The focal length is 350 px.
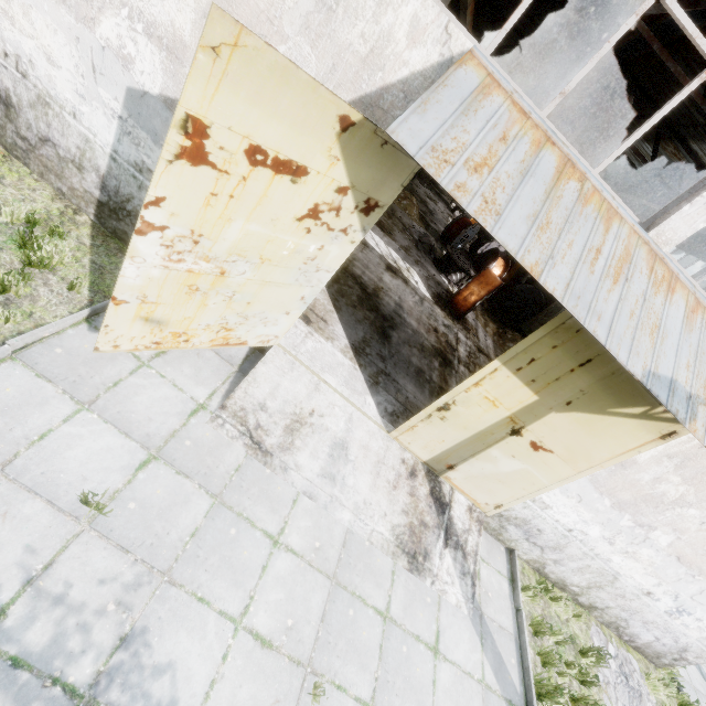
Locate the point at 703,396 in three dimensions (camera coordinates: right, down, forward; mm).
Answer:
(3841, 478, 3871)

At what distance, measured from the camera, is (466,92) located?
3.52m

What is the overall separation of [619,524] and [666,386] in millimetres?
4514

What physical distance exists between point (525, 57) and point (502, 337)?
19659 mm

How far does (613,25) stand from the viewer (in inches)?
478

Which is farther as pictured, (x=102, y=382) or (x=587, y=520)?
(x=587, y=520)

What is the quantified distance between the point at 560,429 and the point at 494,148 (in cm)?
459

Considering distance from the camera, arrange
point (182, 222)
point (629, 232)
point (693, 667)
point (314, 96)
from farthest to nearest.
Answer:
point (693, 667) → point (629, 232) → point (182, 222) → point (314, 96)

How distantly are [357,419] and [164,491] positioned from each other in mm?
3439

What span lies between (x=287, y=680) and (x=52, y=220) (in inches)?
287

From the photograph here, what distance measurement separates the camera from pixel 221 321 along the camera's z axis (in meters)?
5.09

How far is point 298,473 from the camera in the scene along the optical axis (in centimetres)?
560

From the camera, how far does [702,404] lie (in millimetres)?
3826

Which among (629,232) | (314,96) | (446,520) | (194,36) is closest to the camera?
(314,96)

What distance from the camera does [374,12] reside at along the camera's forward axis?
3.85 metres

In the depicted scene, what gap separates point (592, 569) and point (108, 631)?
8672 mm

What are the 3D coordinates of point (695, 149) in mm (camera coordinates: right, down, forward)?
(13584, -8072, 14000)

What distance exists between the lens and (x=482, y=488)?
705 centimetres

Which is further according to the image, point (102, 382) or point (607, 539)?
point (607, 539)

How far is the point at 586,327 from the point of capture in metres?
3.38

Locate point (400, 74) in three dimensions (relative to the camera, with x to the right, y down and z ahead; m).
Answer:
(0.55, -3.21, 4.07)

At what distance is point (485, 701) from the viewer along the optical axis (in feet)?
17.4

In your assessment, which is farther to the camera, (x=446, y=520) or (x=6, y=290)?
(x=446, y=520)
